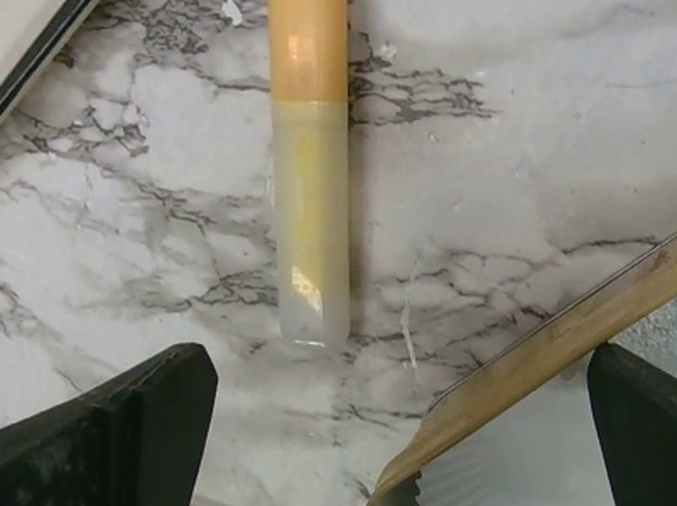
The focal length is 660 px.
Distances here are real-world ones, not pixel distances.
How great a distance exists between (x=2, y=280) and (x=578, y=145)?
0.746ft

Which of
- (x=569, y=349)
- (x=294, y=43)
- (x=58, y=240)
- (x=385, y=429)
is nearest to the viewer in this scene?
(x=569, y=349)

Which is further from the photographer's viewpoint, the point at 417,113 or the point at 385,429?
the point at 385,429

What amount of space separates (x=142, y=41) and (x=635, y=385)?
0.198 meters

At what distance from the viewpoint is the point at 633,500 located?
111 mm

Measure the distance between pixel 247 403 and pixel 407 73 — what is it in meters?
0.129

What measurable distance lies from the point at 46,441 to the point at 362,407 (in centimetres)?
14.2

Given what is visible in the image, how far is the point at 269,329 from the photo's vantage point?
23.4cm

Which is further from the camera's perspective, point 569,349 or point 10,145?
point 10,145

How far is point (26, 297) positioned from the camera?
27.6 centimetres

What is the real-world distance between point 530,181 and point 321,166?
6.2 centimetres

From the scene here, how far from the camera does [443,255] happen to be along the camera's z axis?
0.205 metres

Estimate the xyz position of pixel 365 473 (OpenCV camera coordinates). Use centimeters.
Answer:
(1.0, 7.7, 22.8)

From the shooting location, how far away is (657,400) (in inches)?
3.88

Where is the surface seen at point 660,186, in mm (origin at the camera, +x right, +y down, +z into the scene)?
(90, -19, 177)

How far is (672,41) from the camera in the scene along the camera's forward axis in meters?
0.171

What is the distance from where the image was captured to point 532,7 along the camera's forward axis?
0.184m

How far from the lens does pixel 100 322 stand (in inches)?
10.38

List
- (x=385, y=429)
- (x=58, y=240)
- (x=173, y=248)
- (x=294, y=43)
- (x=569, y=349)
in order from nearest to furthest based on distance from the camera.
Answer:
(x=569, y=349)
(x=294, y=43)
(x=385, y=429)
(x=173, y=248)
(x=58, y=240)

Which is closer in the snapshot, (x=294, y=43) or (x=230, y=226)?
(x=294, y=43)

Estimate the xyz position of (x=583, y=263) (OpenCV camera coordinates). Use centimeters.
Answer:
(7.2, 0.3, 18.8)

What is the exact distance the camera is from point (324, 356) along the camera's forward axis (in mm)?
228

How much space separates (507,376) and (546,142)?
2.82 inches
